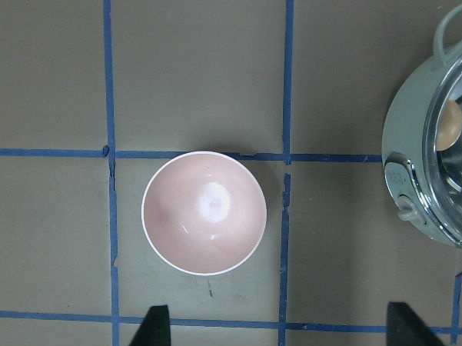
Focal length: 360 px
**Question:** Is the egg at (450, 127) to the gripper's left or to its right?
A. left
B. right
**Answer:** B. right

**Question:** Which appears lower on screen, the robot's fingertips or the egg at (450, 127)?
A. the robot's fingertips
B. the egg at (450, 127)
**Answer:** A. the robot's fingertips

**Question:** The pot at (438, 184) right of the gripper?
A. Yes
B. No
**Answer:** A. Yes

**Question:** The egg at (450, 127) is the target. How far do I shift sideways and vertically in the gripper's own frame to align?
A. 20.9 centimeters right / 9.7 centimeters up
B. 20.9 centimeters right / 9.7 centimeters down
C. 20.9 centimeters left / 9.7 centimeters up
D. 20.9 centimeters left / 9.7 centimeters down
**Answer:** A. 20.9 centimeters right / 9.7 centimeters up

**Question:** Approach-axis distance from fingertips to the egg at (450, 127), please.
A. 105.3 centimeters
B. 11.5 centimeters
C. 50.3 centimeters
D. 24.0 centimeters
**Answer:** D. 24.0 centimeters

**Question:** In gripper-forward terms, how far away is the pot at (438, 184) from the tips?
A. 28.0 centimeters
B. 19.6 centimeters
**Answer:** B. 19.6 centimeters

